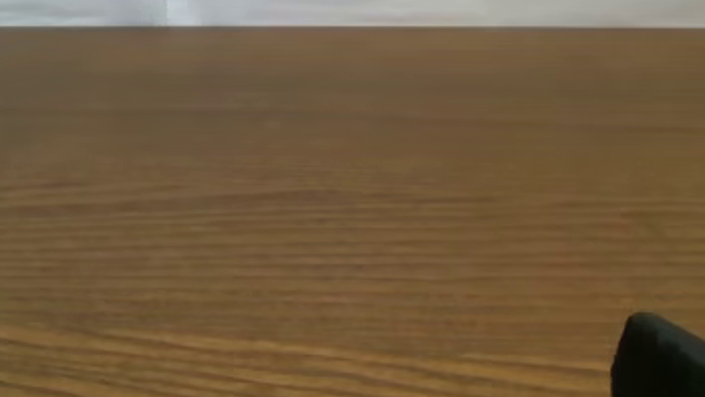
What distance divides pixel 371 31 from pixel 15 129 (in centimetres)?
32.5

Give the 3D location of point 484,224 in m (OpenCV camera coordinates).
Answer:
(0.076, 0.015, 0.396)

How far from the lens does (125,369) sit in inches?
12.24

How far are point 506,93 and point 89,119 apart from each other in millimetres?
324

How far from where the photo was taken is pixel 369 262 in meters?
0.37

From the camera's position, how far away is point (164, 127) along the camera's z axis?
0.48m

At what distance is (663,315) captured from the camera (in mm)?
341

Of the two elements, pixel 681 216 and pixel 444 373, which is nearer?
pixel 444 373

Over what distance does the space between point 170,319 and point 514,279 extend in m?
0.18

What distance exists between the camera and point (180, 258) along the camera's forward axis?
37.2 centimetres

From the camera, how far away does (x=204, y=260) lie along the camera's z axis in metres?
0.37

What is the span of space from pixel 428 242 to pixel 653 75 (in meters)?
0.28

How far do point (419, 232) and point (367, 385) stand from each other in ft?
0.36

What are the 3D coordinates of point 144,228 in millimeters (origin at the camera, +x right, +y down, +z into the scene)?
(-126, 18, 393)

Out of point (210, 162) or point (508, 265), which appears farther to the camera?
point (210, 162)

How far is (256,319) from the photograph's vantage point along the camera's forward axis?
337 mm

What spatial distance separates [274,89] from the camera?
52.9cm

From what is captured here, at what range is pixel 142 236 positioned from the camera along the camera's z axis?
1.272 feet

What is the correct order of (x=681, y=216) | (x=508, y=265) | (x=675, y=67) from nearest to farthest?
(x=508, y=265) → (x=681, y=216) → (x=675, y=67)

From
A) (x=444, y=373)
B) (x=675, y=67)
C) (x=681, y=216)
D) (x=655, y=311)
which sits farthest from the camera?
(x=675, y=67)

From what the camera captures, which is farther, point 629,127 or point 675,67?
point 675,67

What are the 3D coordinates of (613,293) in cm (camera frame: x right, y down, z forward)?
(13.2, 4.7, 35.3)

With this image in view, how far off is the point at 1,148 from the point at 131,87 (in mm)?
117
